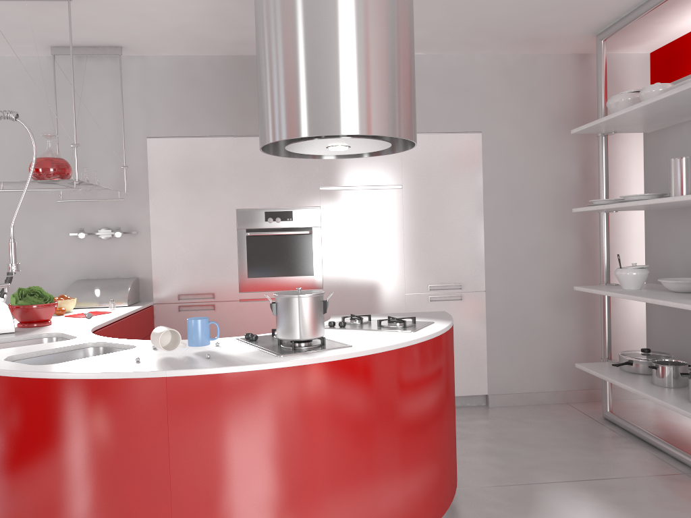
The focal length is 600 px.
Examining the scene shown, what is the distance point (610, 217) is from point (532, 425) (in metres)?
1.68

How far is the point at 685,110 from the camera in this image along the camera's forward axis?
3253mm

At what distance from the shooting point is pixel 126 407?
6.17ft

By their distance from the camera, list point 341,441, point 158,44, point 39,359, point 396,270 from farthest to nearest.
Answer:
point 396,270 > point 158,44 > point 39,359 > point 341,441

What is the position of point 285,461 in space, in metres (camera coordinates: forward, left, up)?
(1.98, 0.20, -0.67)

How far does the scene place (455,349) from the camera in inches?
174

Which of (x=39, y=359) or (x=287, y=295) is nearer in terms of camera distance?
(x=287, y=295)

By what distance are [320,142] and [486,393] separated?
2.81 metres

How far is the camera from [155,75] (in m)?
4.18

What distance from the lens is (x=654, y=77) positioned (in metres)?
4.43

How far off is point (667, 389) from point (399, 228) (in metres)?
1.98

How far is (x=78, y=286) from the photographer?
3978mm

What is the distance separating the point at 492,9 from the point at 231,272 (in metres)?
2.42

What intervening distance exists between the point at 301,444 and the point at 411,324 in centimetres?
83

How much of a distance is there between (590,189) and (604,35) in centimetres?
111

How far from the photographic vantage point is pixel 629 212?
4499 millimetres

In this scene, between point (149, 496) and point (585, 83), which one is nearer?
point (149, 496)

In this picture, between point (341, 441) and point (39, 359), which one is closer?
point (341, 441)

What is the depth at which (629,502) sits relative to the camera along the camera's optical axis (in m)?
2.81

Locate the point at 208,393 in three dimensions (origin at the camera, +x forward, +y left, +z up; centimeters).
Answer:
(190, 43, -43)

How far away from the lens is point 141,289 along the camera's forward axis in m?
4.21

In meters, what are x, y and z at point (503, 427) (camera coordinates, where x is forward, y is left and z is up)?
(3.95, -1.05, -1.12)

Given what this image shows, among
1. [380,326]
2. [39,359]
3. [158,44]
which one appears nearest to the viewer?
[39,359]
